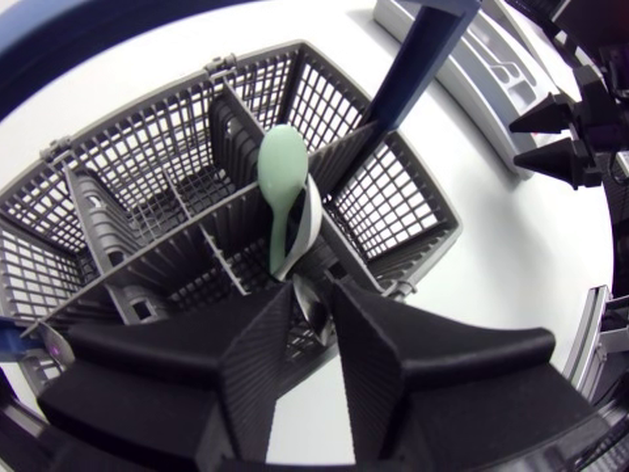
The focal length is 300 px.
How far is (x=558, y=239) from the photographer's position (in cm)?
34.4

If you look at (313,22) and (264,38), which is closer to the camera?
(264,38)

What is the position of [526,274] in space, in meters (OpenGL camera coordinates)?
(0.265, -0.054, -0.303)

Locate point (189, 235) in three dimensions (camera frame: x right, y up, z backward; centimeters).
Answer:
(-5.7, 0.0, -12.7)

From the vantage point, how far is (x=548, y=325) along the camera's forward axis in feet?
0.965

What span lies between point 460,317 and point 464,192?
0.142m

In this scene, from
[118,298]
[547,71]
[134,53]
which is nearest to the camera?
[118,298]

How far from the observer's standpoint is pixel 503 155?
333mm

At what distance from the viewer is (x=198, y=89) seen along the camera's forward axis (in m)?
0.136

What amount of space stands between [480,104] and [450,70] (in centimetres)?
6.2

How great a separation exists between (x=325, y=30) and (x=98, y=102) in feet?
0.989

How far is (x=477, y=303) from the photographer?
10.73 inches

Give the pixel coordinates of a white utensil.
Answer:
(315, 224)

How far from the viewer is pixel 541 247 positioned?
326 mm

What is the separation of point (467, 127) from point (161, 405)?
1.381 ft

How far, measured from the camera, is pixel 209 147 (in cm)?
19.1

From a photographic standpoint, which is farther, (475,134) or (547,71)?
(547,71)

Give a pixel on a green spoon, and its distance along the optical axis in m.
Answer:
(279,165), 0.115 m

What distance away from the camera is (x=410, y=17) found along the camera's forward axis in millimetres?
310
